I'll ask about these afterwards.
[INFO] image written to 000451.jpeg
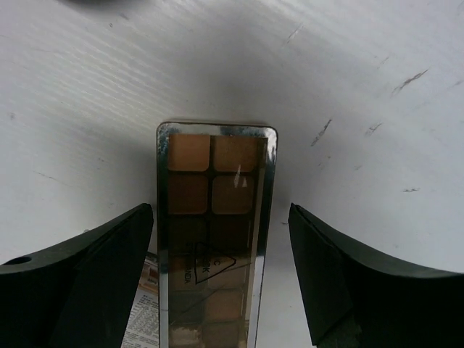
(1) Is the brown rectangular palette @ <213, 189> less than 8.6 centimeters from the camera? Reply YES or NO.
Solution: NO
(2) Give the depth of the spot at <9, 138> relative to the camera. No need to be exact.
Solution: 13 centimeters
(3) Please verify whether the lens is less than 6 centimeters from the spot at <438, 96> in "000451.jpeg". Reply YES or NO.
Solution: NO
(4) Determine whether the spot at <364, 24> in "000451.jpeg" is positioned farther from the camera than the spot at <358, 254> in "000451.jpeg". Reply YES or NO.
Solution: YES
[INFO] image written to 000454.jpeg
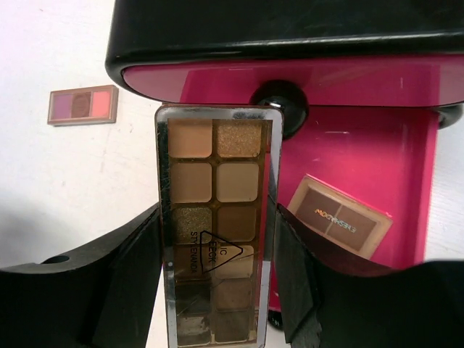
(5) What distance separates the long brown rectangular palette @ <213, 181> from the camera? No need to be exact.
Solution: 12 centimeters
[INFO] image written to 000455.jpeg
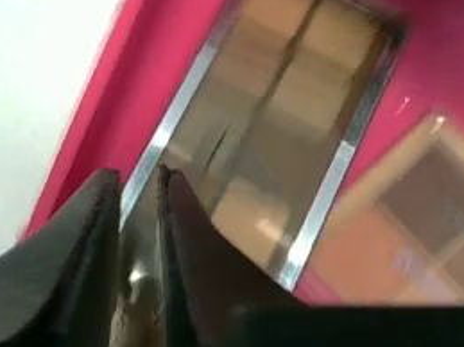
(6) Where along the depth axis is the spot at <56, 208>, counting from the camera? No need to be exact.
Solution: 20 centimeters
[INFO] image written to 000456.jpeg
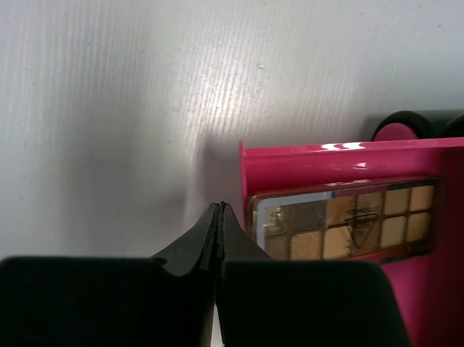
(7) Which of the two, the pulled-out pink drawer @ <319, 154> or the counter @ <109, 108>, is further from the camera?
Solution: The counter
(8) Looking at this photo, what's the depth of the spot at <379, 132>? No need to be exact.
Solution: 23 centimeters
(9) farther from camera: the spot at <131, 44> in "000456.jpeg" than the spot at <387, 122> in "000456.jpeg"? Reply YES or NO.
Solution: NO
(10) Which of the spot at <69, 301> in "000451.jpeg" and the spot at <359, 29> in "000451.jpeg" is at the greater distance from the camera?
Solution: The spot at <359, 29> in "000451.jpeg"
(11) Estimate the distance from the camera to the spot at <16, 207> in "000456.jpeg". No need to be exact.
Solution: 20 centimeters
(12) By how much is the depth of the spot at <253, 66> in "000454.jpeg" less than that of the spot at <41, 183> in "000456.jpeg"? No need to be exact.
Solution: 7 centimeters
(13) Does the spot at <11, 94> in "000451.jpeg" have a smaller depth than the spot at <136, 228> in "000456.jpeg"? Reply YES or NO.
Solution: YES
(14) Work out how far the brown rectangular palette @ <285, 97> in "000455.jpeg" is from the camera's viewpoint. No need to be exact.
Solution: 21 centimeters
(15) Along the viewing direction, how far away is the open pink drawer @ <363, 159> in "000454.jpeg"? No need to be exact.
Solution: 20 centimeters
